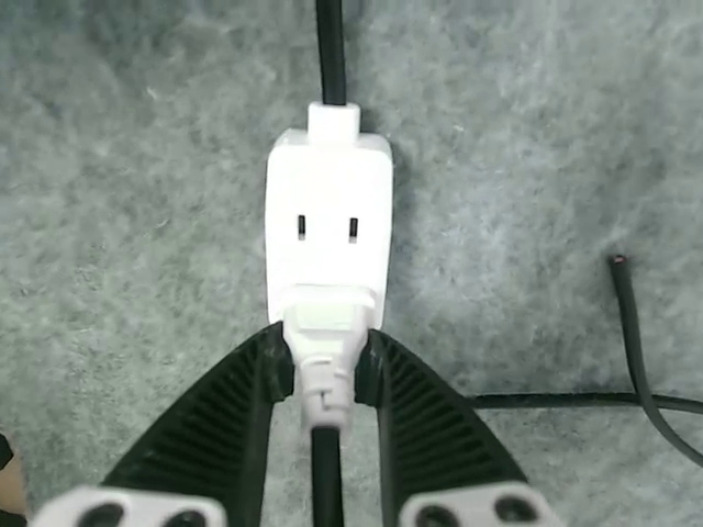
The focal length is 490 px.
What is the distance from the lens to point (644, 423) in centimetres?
15.6

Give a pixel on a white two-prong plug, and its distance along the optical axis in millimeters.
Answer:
[322,312], 119 millimeters

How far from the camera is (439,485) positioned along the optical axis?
8.1cm

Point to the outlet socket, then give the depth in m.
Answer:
(326,209), 0.113 m

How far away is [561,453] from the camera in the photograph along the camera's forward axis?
16.5 centimetres

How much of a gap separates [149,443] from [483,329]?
94mm

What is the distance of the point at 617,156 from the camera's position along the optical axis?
0.117 meters

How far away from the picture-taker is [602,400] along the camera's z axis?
15.0cm

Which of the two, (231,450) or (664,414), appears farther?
(664,414)

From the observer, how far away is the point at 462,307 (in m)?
0.141

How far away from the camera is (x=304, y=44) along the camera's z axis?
0.365ft

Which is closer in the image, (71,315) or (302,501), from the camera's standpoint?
(71,315)

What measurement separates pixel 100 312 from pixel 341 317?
8.2cm

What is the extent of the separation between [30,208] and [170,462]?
0.308ft

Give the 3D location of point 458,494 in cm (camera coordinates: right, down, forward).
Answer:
(1.5, 3.5, 7.5)

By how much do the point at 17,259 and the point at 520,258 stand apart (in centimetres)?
14.4

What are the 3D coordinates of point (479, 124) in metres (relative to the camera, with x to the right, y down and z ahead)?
(0.027, -0.033, 0.116)

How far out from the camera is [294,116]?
119mm

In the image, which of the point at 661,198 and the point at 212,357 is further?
the point at 212,357
